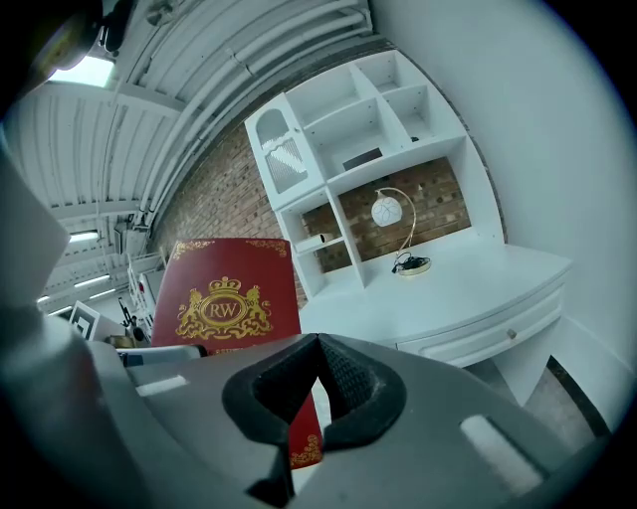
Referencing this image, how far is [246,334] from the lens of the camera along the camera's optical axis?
137mm

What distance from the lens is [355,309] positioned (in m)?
0.51

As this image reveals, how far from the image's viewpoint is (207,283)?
144 mm

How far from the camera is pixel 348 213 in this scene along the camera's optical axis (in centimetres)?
92.0

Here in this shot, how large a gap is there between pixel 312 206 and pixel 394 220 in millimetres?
460

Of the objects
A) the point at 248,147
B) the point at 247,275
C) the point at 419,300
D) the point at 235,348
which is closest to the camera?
the point at 235,348

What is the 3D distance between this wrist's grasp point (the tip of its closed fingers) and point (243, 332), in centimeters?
8.2

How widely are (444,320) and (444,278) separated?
9.26 inches

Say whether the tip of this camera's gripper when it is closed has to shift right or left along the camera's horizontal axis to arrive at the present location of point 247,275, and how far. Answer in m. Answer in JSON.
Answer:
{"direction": "left", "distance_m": 0.077}

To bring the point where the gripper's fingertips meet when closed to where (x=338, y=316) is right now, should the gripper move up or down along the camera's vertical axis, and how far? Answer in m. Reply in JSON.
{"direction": "down", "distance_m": 0.158}

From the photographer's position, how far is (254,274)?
0.548ft

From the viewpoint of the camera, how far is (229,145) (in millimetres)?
1125

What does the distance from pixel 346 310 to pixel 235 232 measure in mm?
1213

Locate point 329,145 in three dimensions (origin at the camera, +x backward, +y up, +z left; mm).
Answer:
(-798, 686, -62)

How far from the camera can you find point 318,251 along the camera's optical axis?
40.81 inches

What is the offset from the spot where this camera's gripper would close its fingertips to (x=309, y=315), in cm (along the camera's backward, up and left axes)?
(-49.4, -19.0, 3.8)

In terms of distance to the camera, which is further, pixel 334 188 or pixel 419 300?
pixel 334 188

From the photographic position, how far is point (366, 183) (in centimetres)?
84.9

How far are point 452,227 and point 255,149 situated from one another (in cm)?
122.7

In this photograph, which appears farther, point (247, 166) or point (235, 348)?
point (247, 166)

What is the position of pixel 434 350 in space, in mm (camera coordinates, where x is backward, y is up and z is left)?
(-270, -220, -270)

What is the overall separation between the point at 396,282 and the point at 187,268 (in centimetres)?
66.5

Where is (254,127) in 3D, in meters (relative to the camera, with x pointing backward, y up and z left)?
(-0.671, 0.751, 0.379)

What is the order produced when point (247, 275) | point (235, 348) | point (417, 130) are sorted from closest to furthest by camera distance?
1. point (235, 348)
2. point (247, 275)
3. point (417, 130)

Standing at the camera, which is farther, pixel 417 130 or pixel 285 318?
pixel 417 130

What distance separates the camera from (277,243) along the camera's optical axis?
0.640ft

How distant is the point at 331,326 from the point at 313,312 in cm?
17.5
